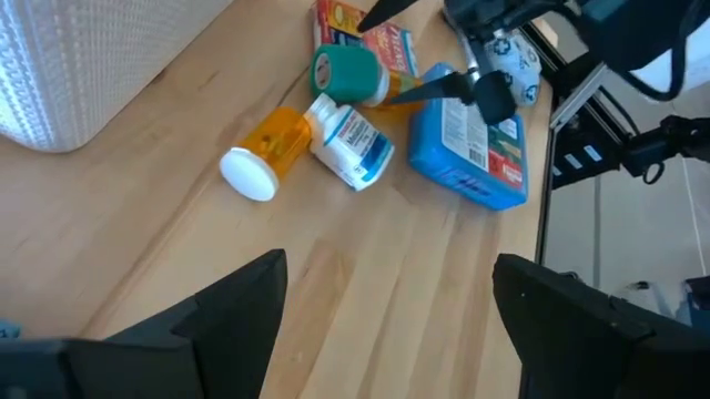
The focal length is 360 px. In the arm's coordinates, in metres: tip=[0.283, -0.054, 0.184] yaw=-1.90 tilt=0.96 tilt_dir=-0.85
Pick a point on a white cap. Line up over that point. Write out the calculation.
White cap: pixel (250, 175)
Going straight down, the gripper lands at: (219, 323)
Gap right in the picture ≈ -0.003 m
Gap up in the picture ≈ 0.101 m
Picture right, in the arm's axes = (cos(yaw), sin(yaw)) = (cos(-1.90), sin(-1.90)) = (-0.323, -0.946)
Picture up, in the arm's axes = (-sin(yaw), cos(yaw)) = (0.946, -0.323)
Move = gap right × picture right + gap up × picture up = -0.003 × (-0.323, -0.946) + 0.101 × (0.946, -0.323) = (0.097, -0.030) m
New position = tip + move = (0.283, -0.054) + (0.097, -0.030) = (0.380, -0.084) m
Length of the move = √(0.097² + (-0.030)²) = 0.102 m
Lined up to begin with (within 0.02 m)? 0.102 ≥ 0.02, so no
